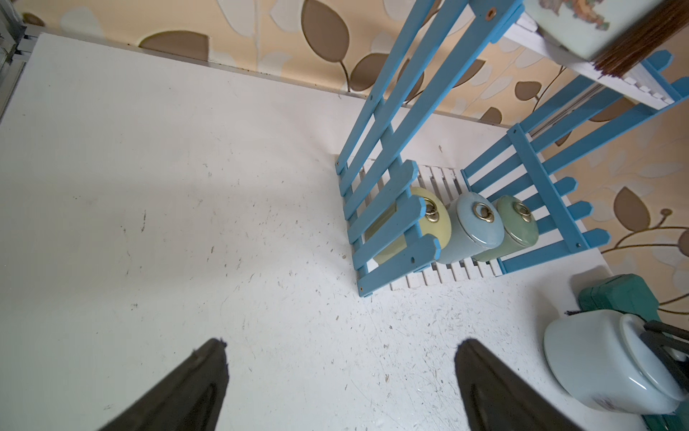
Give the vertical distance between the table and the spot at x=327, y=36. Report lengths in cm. Measured up from the table, the spot at x=327, y=36 is at 7.4 centimetres.
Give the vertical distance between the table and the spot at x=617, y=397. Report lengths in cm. The spot at x=617, y=397 is 6.8 centimetres above the table.
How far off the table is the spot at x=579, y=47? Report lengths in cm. Measured up from the table, the spot at x=579, y=47 is at 27.8 centimetres.
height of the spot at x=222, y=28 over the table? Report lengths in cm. Measured up from the table, the spot at x=222, y=28 is at 4.2 centimetres.
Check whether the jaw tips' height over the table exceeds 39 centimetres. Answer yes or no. No.
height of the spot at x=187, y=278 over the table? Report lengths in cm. The spot at x=187, y=278 is 0.0 centimetres above the table.
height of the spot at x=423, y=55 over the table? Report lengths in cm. Measured up from the table, the spot at x=423, y=55 is at 21.7 centimetres.
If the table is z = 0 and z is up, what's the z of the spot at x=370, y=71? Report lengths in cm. Measured up from the table, the spot at x=370, y=71 is at 3.4 centimetres.
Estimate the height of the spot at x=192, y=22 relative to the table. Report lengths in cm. The spot at x=192, y=22 is 3.8 centimetres above the table.
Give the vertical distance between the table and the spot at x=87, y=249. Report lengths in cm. Measured up from the table, the spot at x=87, y=249 is at 0.0 centimetres.
